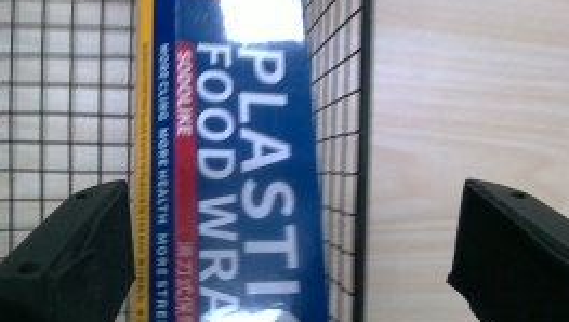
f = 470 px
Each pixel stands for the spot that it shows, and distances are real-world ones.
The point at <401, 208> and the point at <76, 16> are 17.7 cm apart.
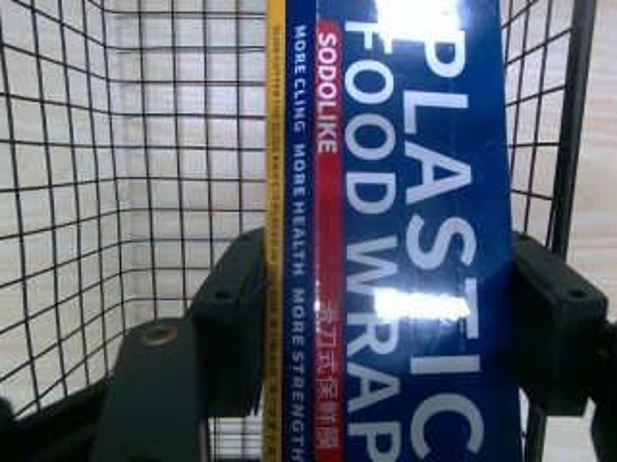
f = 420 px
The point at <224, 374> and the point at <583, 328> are 6.2 cm apart.
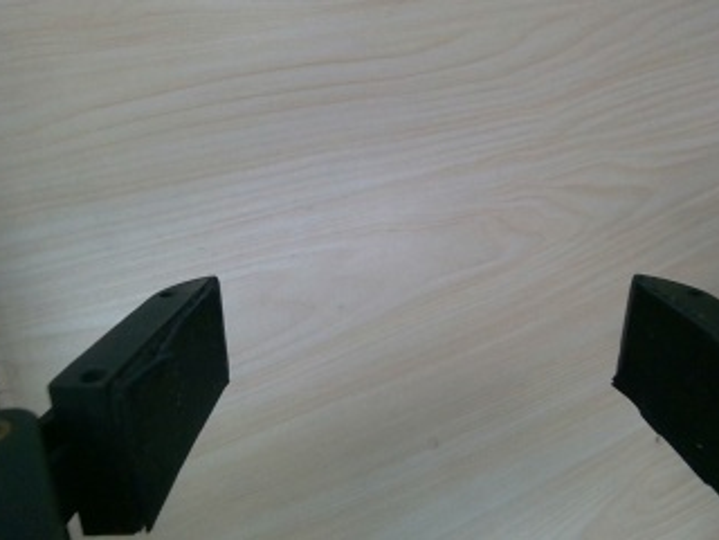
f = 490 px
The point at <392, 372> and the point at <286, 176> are 11.6 cm apart.
